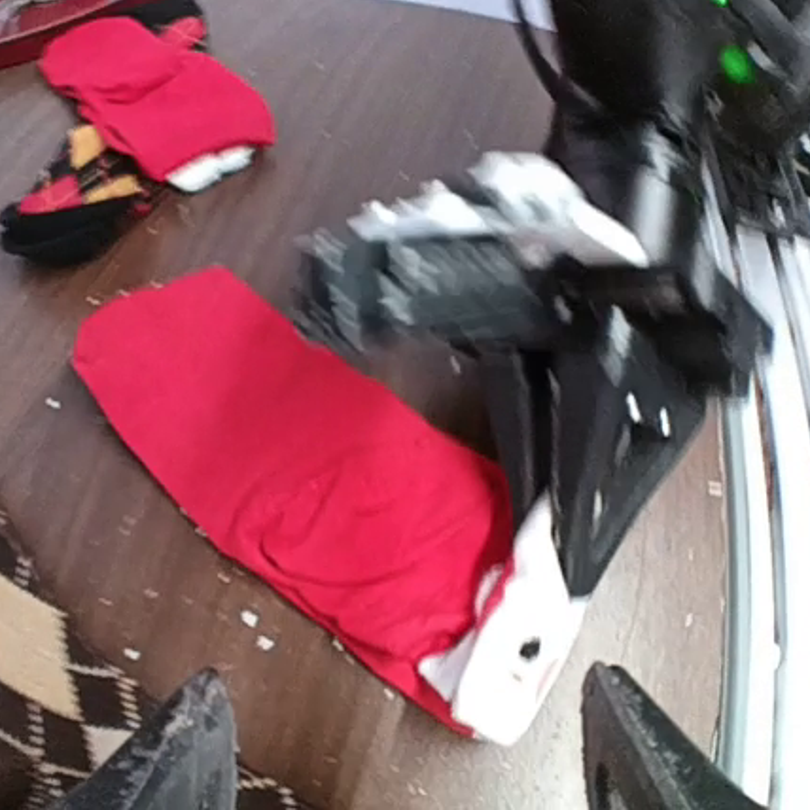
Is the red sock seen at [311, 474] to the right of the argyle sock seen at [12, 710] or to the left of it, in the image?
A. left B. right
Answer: B. right
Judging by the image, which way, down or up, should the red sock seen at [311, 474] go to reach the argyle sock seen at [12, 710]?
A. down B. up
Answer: A. down
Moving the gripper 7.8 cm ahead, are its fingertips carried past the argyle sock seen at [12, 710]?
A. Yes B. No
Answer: A. Yes
